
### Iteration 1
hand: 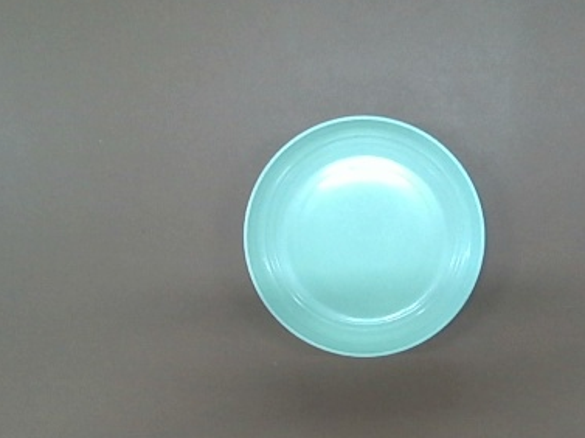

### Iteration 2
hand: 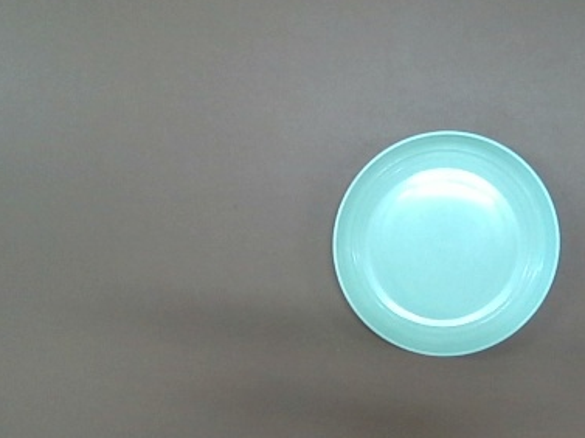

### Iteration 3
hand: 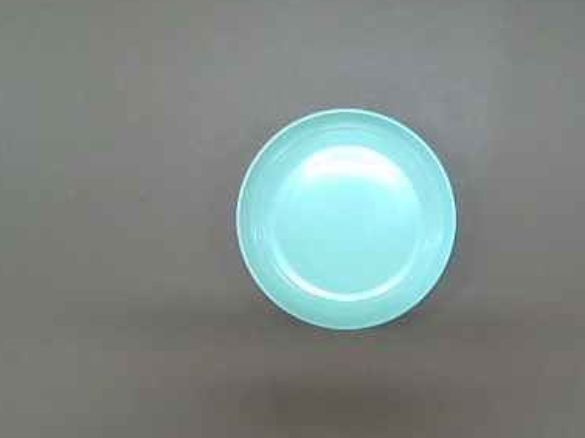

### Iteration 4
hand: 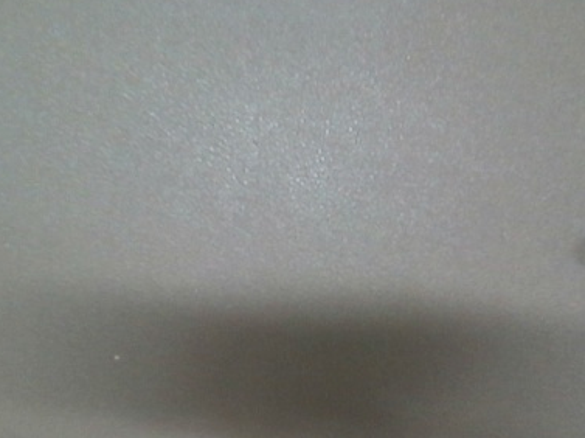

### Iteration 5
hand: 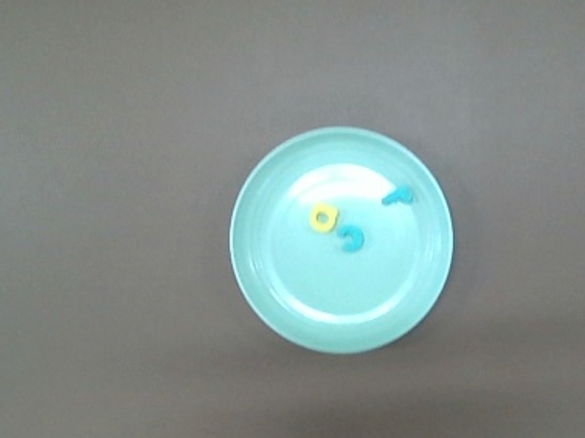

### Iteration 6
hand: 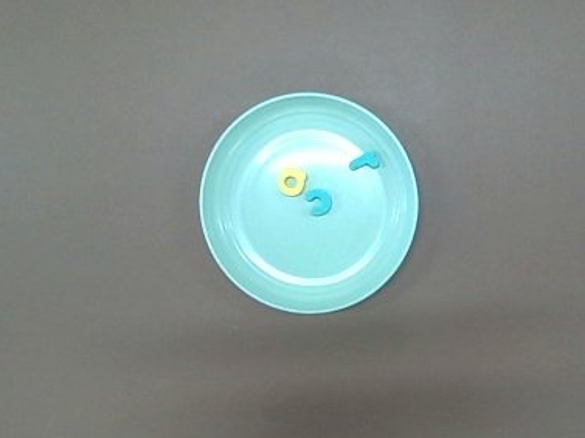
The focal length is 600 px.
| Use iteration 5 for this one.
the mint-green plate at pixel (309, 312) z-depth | 55.2 centimeters. |
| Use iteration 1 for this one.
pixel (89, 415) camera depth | 56.8 centimeters. |
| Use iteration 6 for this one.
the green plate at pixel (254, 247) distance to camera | 57.4 centimeters. |
